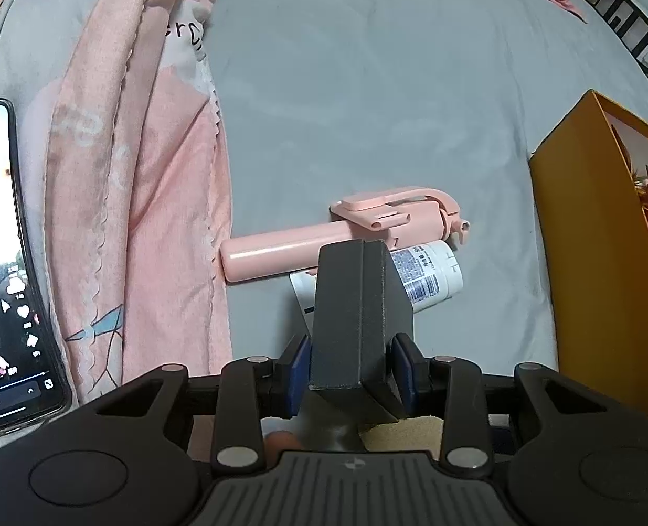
Q1. Is there a pink quilt in view? (Y/N)
A1. Y

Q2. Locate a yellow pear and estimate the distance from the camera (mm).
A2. I can't answer that: there isn't a yellow pear in the photo.

Q3. Find the white tube and give the pixel.
A3. [429, 269]

Q4. Where in the image do you see a flat dark grey box, and how far from the camera (in mm)?
A4. [358, 313], 147 mm

